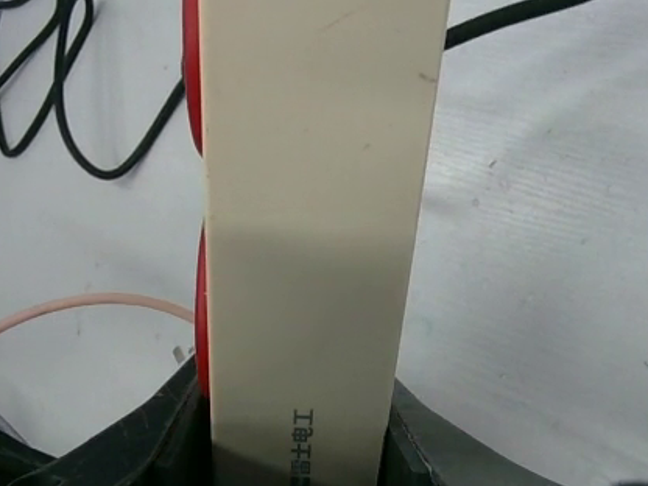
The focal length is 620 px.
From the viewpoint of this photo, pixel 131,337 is 42.7 centimetres away.
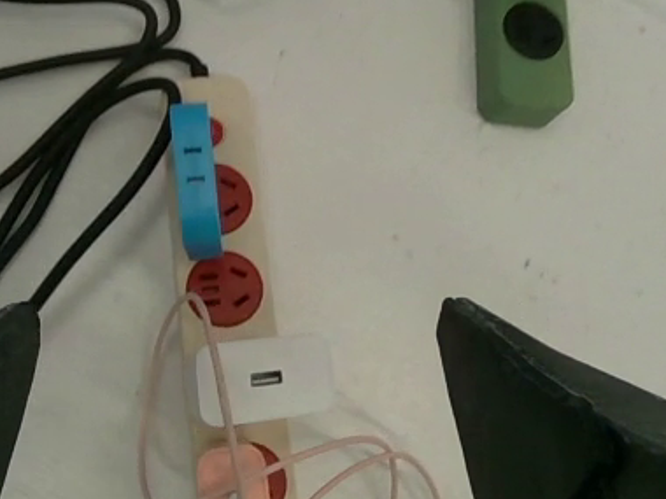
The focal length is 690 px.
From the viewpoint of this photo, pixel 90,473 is 32.7 centimetres away.
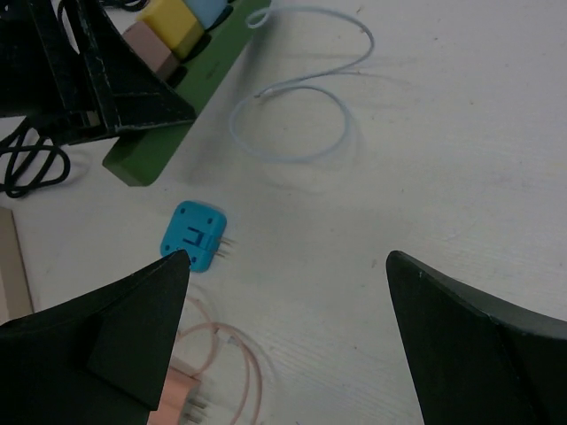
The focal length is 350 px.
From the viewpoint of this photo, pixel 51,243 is 43.5 centimetres away.
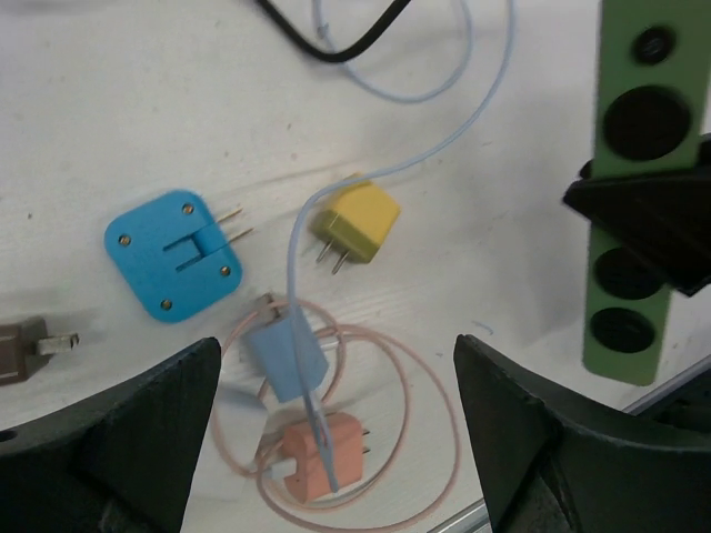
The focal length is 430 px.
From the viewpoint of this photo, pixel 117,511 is 8.3 centimetres away.
